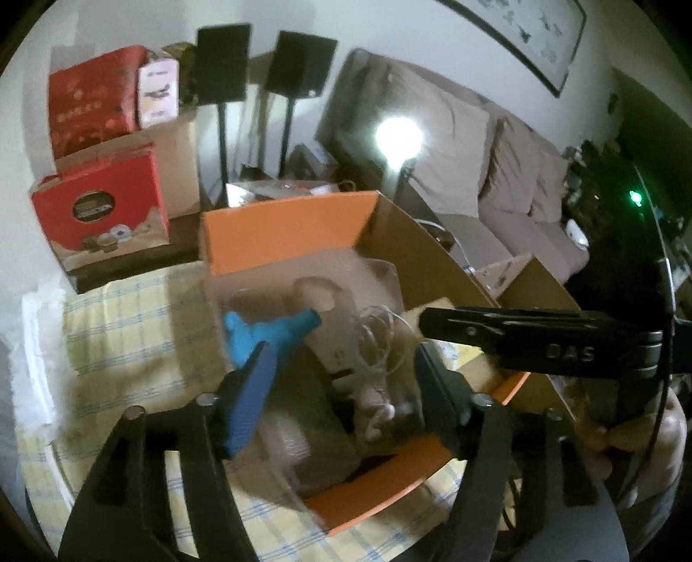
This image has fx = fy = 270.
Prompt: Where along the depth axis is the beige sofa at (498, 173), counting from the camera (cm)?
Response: 109.7 centimeters

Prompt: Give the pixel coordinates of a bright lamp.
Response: (398, 136)

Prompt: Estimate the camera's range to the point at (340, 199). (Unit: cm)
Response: 32.6 centimeters

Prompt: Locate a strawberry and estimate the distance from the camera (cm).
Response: strawberry not visible

